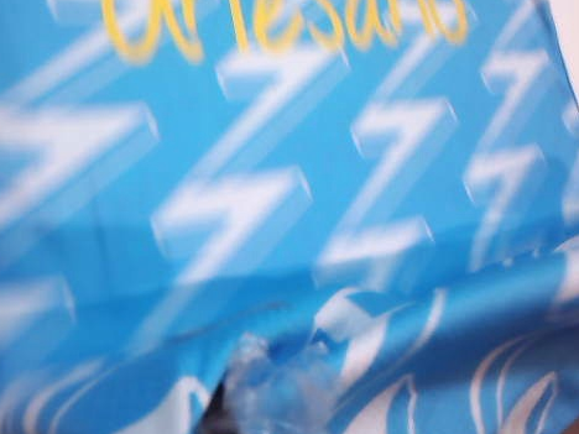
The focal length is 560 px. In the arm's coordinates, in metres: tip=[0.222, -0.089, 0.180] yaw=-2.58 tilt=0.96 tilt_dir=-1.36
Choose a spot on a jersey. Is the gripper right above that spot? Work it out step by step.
Jersey: pixel (250, 123)
Going straight down, the gripper lands at: (45, 389)
Offset right in the picture ≈ 0.088 m
Offset up in the picture ≈ 0.140 m
Picture right, in the arm's axes = (cos(yaw), sin(yaw)) = (cos(-2.58), sin(-2.58)) = (-0.846, -0.533)
Picture up, in the arm's axes = (-sin(yaw), cos(yaw)) = (0.533, -0.846)
Move = offset right · picture right + offset up · picture up = 0.088 · (-0.846, -0.533) + 0.140 · (0.533, -0.846) = (0.000, -0.165) m
New position = tip + move = (0.222, -0.089) + (0.000, -0.165) = (0.222, -0.254) m
Length of the move = √(0.000² + (-0.165)²) = 0.165 m
Lined up (within 0.02 m)? 0.165 ≥ 0.02, so no
